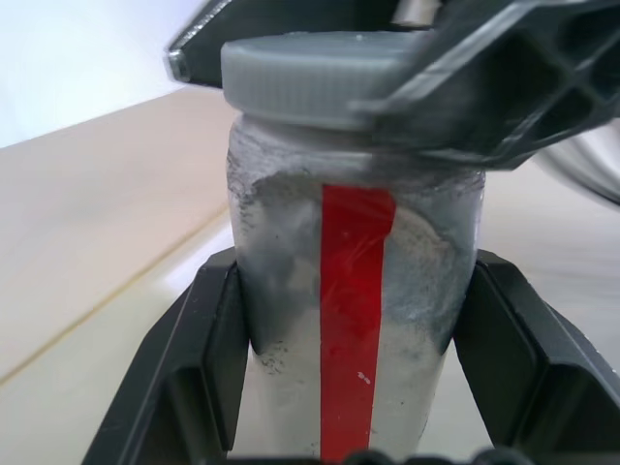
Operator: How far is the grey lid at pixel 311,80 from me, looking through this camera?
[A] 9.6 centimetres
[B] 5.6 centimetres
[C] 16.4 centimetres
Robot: [B] 5.6 centimetres
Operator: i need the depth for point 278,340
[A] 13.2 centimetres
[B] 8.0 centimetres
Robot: [B] 8.0 centimetres
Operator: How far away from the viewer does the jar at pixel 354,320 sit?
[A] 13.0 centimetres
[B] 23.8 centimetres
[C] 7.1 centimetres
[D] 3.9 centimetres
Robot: [C] 7.1 centimetres
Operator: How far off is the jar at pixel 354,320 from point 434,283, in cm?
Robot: 1.6 centimetres
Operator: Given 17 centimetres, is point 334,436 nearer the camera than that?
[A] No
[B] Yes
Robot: [B] Yes
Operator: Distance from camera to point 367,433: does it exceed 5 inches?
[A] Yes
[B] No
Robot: [B] No
